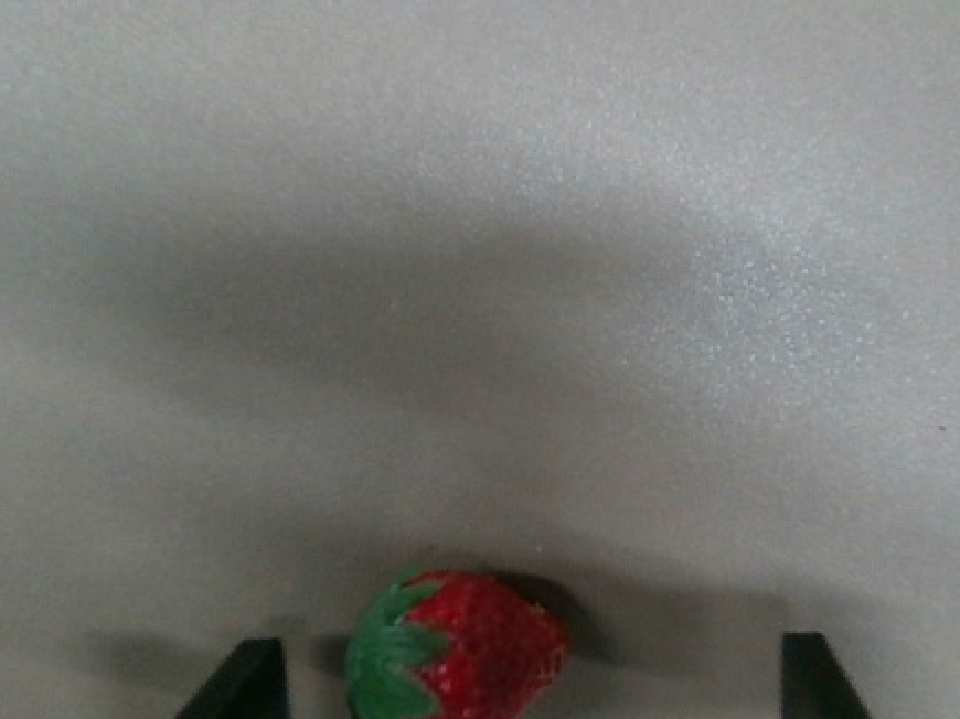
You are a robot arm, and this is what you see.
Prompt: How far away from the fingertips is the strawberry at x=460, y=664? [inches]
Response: about 1.3 inches

